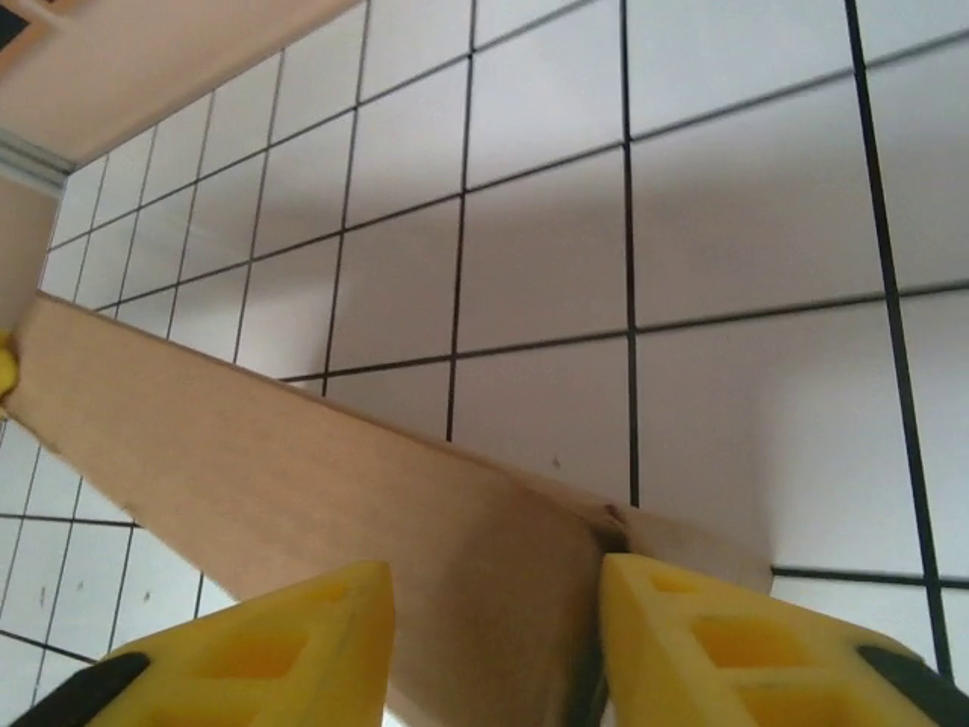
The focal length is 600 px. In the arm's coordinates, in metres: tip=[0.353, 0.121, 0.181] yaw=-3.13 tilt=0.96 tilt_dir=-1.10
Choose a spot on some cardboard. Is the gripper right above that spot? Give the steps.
Cardboard: pixel (274, 485)
Where the gripper would land: (498, 590)
Error right in the image: about -0.057 m
Error up in the image: about 0.023 m
Image right, in the arm's axes = (cos(yaw), sin(yaw)) = (cos(-3.13), sin(-3.13)) = (-1.000, -0.012)
Image up, in the arm's axes = (-sin(yaw), cos(yaw)) = (0.012, -1.000)
Move = error right * image right + error up * image up = -0.057 * (-1.000, -0.012) + 0.023 * (0.012, -1.000) = (0.057, -0.022) m
New position = tip + move = (0.353, 0.121) + (0.057, -0.022) = (0.410, 0.099) m
Length of the move = sqrt(0.057^2 + (-0.022)^2) = 0.061 m
Lined up (within 0.02 m)? 0.061 >= 0.02, so no
